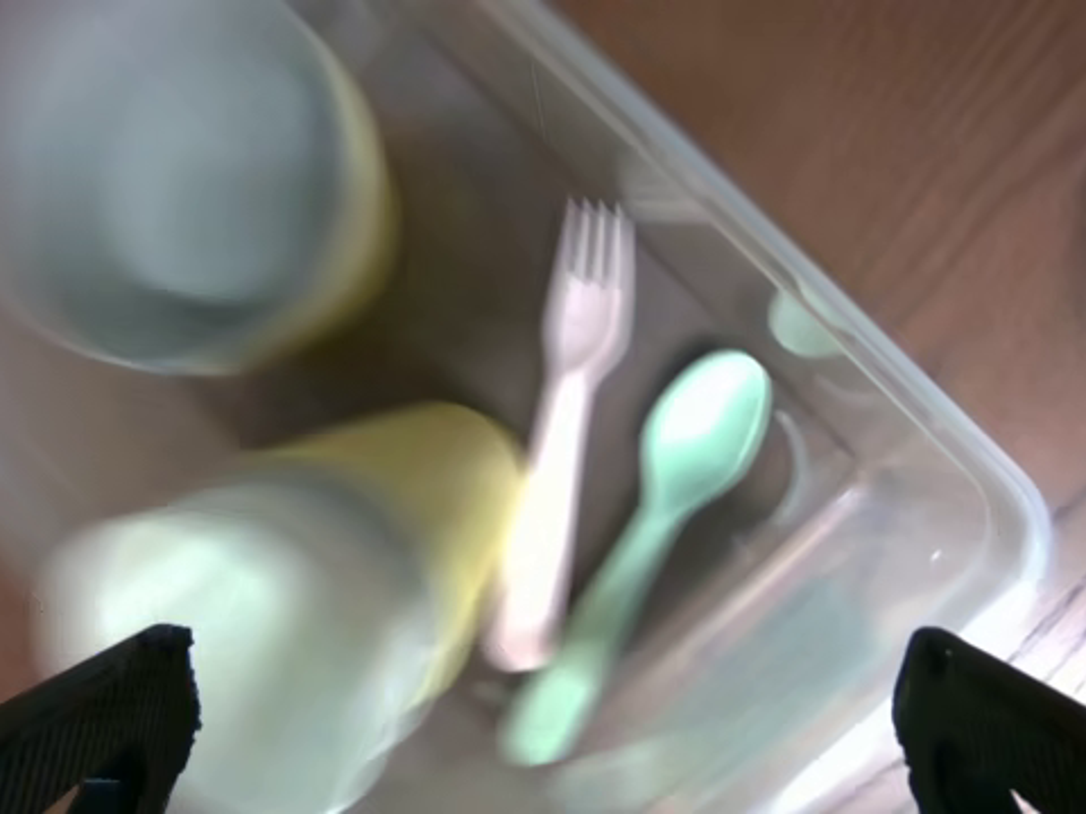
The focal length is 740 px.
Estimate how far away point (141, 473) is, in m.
0.294
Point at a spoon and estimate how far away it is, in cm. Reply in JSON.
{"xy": [702, 433], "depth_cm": 24.8}
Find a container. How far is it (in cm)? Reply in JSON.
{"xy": [878, 539], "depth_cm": 24.3}
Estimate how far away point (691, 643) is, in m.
0.256
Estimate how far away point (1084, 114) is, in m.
0.227
